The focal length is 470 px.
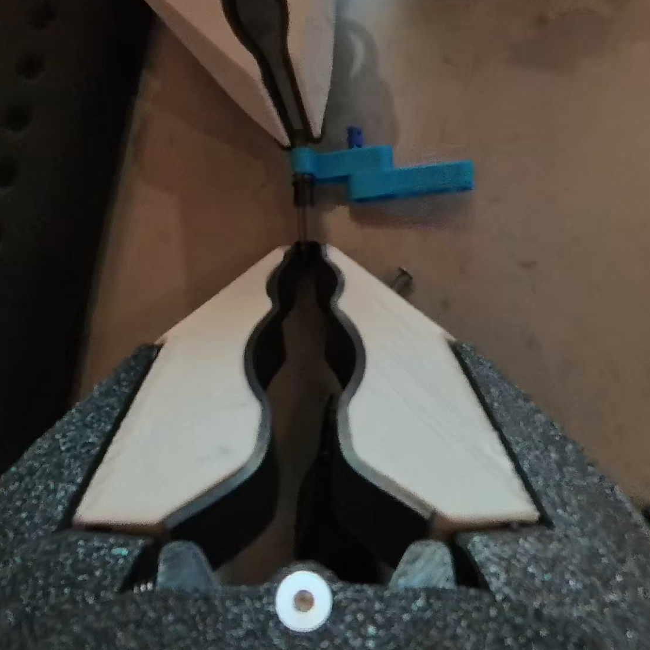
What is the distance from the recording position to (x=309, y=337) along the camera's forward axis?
15.0 cm

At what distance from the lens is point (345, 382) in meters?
0.109

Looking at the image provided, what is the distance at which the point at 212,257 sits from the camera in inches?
6.25

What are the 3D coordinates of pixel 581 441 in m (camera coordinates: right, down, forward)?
(0.071, 0.032, 0.138)

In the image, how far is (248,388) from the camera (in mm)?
84

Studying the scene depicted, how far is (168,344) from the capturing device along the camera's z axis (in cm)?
9.4

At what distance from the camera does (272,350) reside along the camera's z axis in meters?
0.106

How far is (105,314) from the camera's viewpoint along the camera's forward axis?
6.18 inches

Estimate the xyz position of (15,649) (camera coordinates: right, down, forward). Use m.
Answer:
(-0.032, 0.032, 0.049)

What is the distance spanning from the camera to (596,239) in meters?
0.150

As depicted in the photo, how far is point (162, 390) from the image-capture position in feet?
0.274
